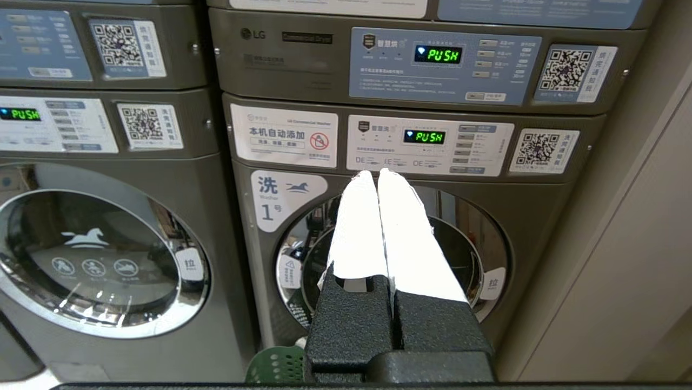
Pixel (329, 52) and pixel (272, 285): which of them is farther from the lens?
Farther: pixel (272, 285)
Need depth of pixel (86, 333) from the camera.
Approximately 94.5 centimeters.
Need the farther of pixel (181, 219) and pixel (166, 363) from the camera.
Pixel (166, 363) is further away.
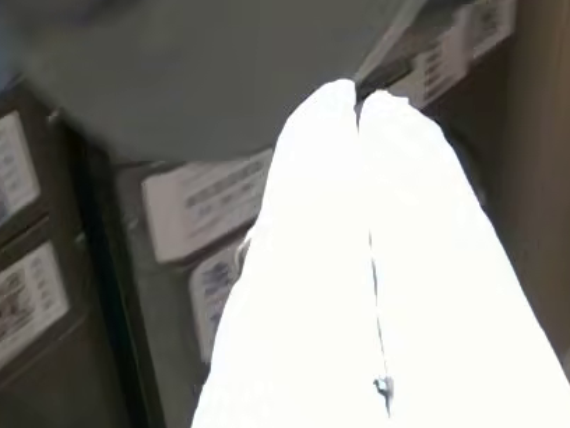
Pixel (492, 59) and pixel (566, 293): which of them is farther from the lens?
Farther: pixel (566, 293)
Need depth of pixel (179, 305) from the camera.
Approximately 95.6 centimeters.
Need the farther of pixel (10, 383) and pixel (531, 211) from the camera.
Pixel (531, 211) is further away.
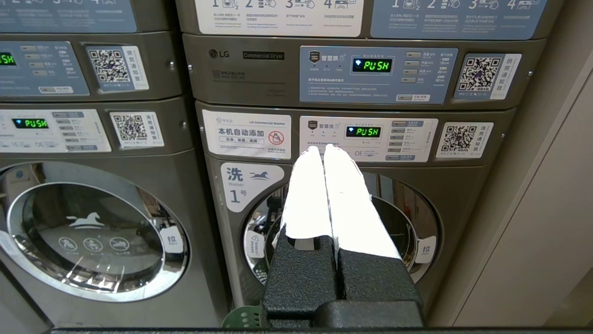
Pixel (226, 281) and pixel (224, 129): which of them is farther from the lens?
Farther: pixel (226, 281)
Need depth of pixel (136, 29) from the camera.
Approximately 55.6 centimeters.
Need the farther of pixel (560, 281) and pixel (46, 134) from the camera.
Pixel (560, 281) is further away.
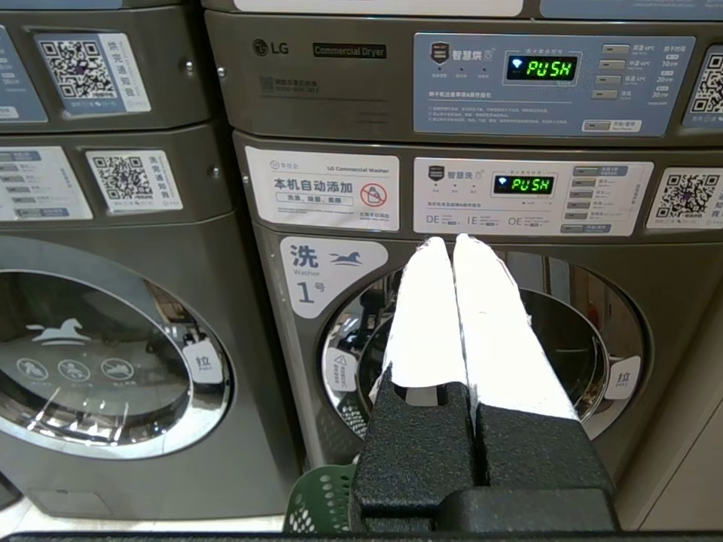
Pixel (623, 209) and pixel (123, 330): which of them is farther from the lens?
Farther: pixel (123, 330)
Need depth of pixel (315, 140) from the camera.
Approximately 57.8 centimeters.
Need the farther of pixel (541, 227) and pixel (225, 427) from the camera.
Pixel (225, 427) is further away.
